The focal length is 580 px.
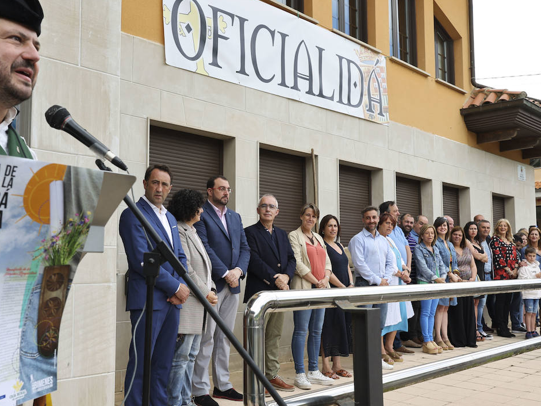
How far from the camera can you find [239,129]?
6829mm

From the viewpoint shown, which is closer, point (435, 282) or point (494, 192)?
point (435, 282)

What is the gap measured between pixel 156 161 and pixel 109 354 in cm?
272

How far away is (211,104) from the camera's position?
21.4ft

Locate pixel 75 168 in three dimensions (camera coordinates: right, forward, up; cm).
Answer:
(-44, 127, 8)

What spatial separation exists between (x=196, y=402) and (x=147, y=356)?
313 cm

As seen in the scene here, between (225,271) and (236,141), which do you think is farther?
(236,141)

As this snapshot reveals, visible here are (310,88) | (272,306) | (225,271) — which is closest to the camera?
(272,306)

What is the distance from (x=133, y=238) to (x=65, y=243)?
2888 mm

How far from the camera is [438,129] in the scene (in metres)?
10.8

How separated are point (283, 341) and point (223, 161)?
2.35m

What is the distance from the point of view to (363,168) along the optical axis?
905cm

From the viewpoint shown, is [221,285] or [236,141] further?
[236,141]

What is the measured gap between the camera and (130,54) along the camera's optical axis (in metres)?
5.70

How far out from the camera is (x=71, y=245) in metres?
1.38

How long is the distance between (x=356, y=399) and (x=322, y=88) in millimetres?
6953

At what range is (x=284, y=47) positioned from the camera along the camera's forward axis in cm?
738

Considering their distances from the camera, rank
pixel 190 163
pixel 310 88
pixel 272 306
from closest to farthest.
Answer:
pixel 272 306 → pixel 190 163 → pixel 310 88

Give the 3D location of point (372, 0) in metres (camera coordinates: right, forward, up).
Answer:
(1.69, 9.48, 3.34)

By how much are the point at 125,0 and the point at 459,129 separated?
7.79 metres

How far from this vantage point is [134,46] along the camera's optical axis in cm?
574

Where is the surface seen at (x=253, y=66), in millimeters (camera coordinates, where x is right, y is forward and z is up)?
(-205, 6995, 1662)

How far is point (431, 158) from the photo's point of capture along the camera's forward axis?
10.5 meters
